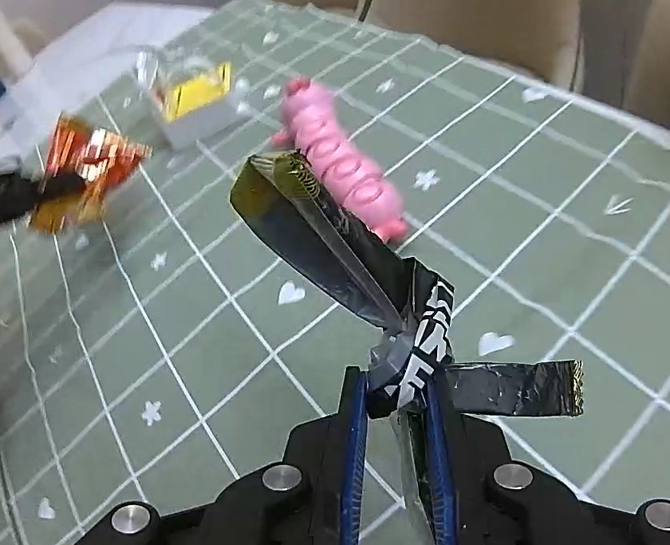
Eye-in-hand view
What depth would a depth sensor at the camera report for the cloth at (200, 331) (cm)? 26.4 cm
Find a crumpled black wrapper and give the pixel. (360, 275)
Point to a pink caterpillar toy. (344, 155)
